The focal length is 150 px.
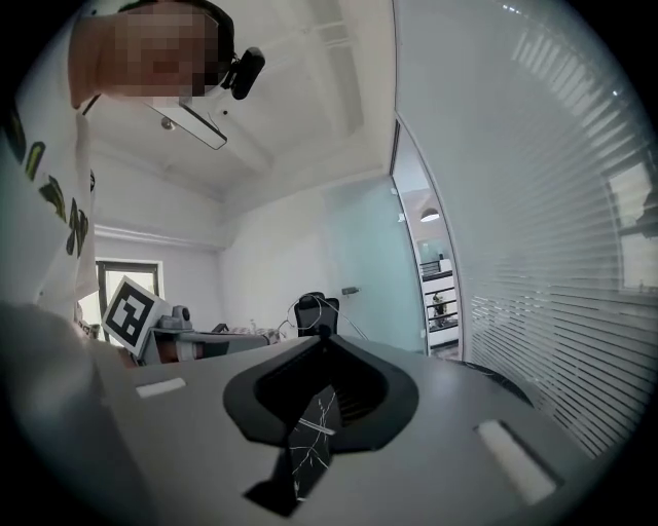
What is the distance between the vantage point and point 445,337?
68.27 inches

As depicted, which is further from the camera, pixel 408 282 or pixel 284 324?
pixel 284 324

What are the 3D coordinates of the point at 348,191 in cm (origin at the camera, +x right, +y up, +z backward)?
(25.5, 91.8, -193.7)

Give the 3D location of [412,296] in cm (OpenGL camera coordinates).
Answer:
(98.9, -41.6, -167.4)

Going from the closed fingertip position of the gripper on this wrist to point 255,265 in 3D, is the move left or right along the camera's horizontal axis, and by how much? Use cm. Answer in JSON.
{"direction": "left", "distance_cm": 110.9}

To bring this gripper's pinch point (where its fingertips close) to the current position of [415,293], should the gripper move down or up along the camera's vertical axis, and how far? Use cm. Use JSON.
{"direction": "down", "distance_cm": 32.6}

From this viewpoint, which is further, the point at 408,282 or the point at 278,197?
the point at 278,197

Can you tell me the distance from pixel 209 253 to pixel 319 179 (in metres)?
2.288

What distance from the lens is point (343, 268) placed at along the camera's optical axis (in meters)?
1.888

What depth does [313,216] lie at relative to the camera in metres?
2.035

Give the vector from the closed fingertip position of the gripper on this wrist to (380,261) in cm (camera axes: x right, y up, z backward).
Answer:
(62.6, 4.9, -167.9)

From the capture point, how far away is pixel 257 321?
7.162 ft

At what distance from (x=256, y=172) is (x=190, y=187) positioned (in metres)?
1.273

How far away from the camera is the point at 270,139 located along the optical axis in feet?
6.886

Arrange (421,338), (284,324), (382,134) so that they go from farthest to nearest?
(284,324) → (421,338) → (382,134)

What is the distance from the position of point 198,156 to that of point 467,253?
139.13 inches

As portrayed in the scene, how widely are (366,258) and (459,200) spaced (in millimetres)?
1265

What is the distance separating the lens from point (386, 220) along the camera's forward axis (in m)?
1.793

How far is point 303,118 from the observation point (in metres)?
1.899

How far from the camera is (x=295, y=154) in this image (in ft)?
7.407

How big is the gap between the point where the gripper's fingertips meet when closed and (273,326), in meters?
2.330

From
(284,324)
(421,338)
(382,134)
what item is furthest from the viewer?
(284,324)

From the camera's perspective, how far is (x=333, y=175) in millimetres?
2040

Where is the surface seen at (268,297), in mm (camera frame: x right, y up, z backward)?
(-871, -529, -2148)

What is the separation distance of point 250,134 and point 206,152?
2.638ft

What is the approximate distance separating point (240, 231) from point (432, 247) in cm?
304.2

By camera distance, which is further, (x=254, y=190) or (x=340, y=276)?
(x=254, y=190)
